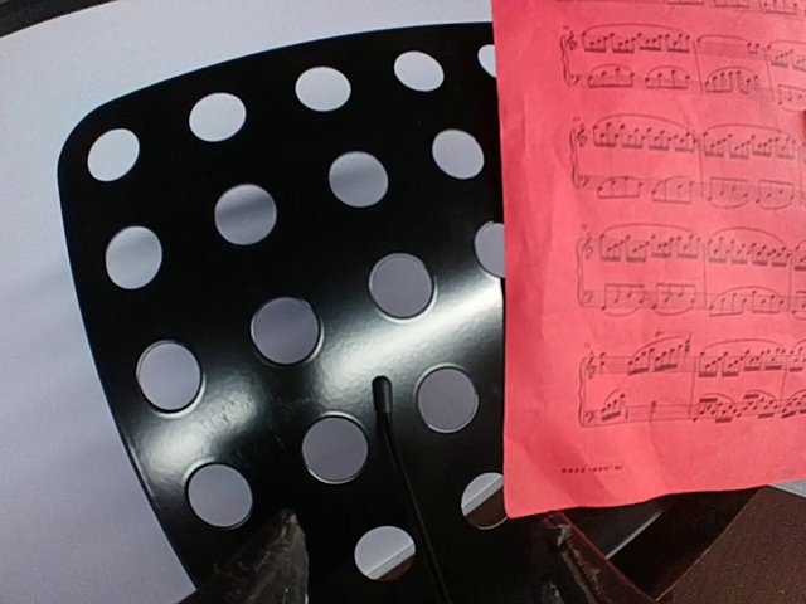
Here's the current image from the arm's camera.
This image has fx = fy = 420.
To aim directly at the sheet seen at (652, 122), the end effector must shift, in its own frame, up.
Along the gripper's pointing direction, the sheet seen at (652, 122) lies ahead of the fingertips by 4.1 in.
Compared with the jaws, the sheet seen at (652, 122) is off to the right.
